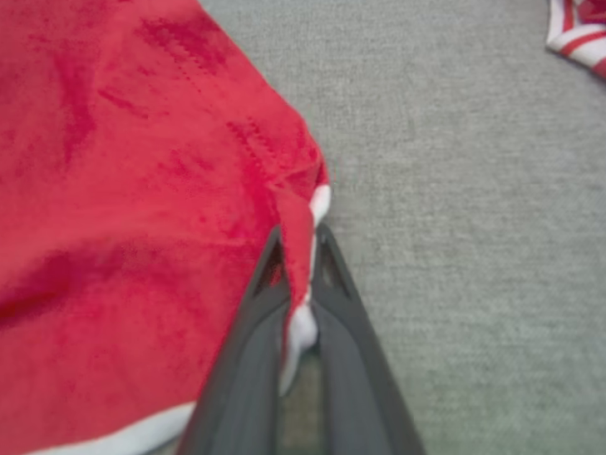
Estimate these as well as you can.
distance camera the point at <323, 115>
0.128 m
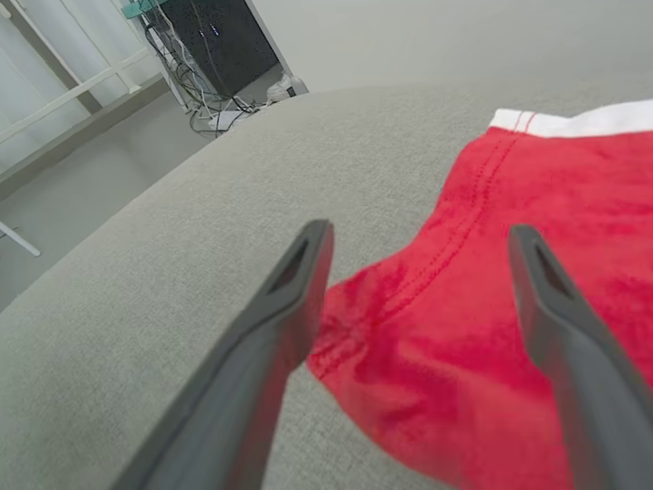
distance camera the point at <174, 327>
0.291 m
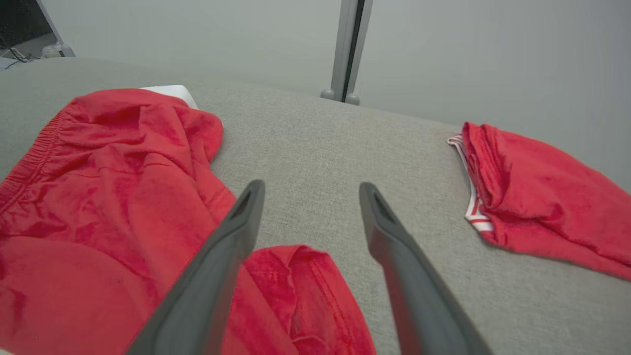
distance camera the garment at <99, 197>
0.191 m
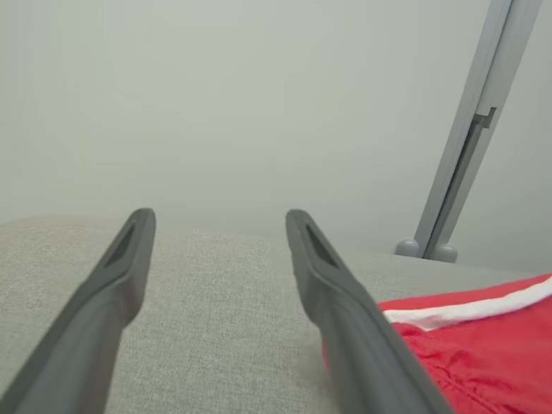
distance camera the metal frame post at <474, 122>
0.635 m
